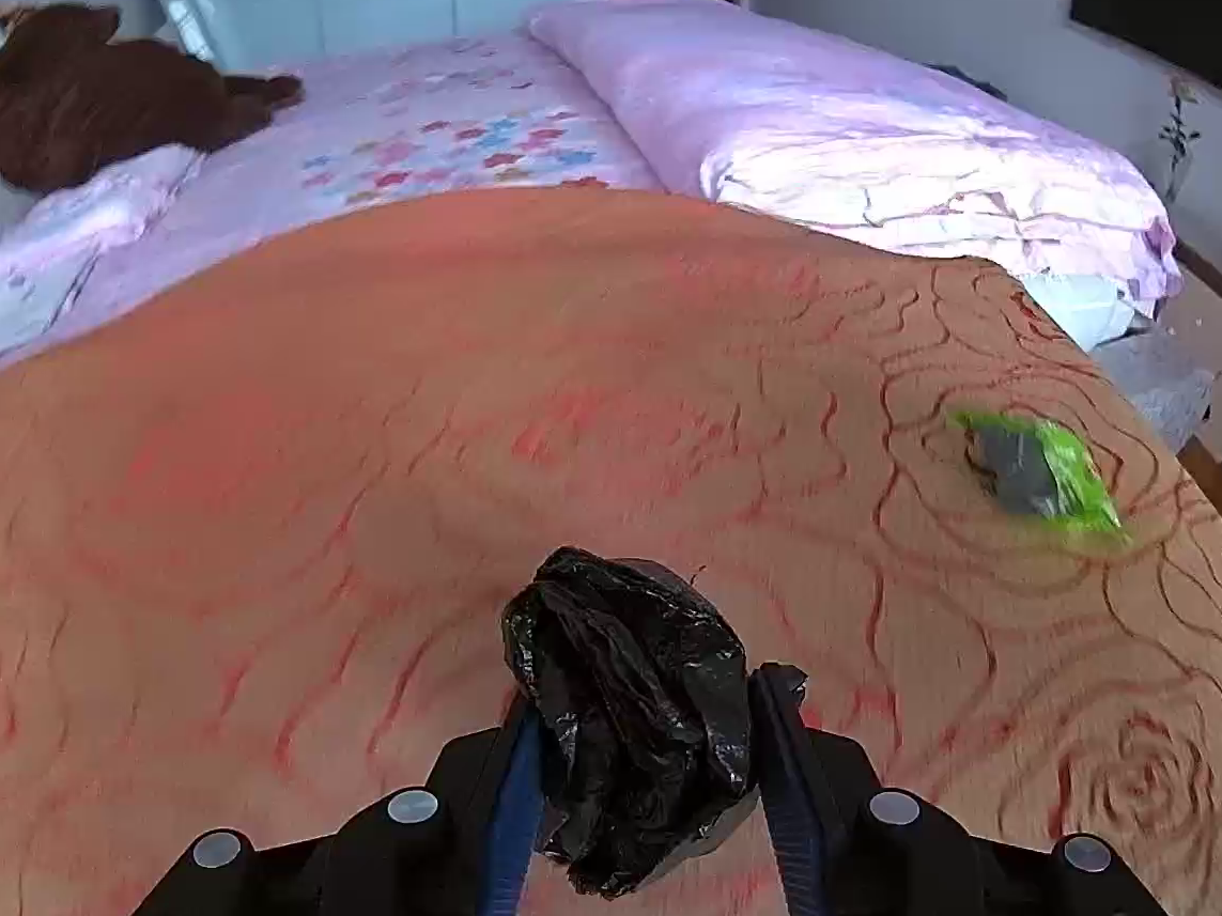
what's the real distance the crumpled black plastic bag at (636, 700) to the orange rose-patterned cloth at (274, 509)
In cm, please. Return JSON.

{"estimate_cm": 14.2}

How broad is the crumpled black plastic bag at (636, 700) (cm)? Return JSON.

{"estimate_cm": 3.2}

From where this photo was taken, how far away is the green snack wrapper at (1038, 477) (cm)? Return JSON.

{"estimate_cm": 17.8}

